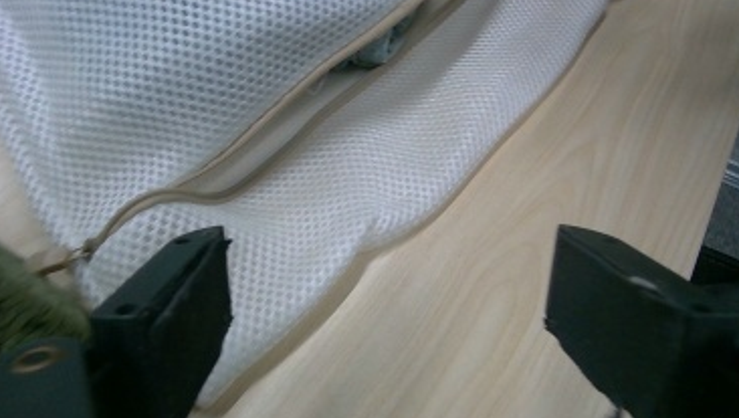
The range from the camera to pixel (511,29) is 273 mm.
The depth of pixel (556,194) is 212 mm.
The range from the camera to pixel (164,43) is 178 mm.
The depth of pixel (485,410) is 156 mm.
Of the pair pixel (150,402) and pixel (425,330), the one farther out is pixel (425,330).
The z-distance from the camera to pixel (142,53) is 178 mm.
